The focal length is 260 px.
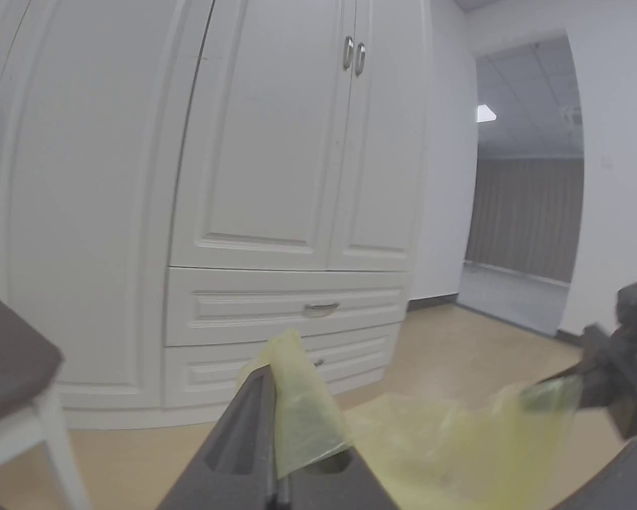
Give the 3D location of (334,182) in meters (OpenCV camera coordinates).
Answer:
(0.045, -0.188, 0.673)

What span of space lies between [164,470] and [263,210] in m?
0.64

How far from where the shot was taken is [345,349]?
32.58 inches

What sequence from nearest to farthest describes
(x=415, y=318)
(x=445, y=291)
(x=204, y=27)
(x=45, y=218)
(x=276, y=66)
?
(x=45, y=218), (x=204, y=27), (x=276, y=66), (x=415, y=318), (x=445, y=291)

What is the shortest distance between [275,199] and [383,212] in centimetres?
36.3

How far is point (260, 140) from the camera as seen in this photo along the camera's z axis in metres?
0.54

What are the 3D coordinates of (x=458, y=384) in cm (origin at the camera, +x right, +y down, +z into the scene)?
(61.1, 55.2, 102.7)

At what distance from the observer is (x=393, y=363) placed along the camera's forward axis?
1168 mm

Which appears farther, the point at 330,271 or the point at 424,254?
the point at 424,254

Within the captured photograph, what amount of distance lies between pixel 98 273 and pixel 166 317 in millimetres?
168

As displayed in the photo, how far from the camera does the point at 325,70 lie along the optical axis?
1.934 ft

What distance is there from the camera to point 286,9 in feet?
1.61

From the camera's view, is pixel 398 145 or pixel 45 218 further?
pixel 398 145

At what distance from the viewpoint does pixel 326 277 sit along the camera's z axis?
0.71 m

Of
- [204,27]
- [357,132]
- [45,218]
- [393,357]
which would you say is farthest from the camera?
[393,357]

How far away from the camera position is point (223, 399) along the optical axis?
2.019 ft

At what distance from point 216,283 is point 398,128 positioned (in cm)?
70.6

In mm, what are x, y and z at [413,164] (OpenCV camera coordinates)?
(326, -296, 845)

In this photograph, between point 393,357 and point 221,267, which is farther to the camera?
point 393,357

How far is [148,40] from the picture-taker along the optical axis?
0.35 meters

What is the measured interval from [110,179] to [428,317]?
6.748 feet

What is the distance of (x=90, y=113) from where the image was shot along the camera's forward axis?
1.077 feet

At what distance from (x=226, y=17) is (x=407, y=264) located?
89.0 centimetres
